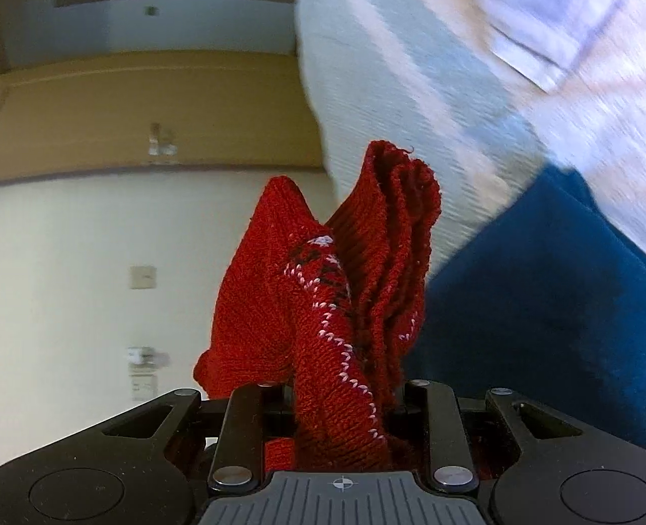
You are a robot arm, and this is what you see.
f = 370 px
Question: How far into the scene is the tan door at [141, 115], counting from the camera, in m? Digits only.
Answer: 1.51

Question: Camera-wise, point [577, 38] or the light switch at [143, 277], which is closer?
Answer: point [577, 38]

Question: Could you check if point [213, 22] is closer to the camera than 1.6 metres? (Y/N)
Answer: N

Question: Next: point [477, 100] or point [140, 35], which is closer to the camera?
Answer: point [477, 100]

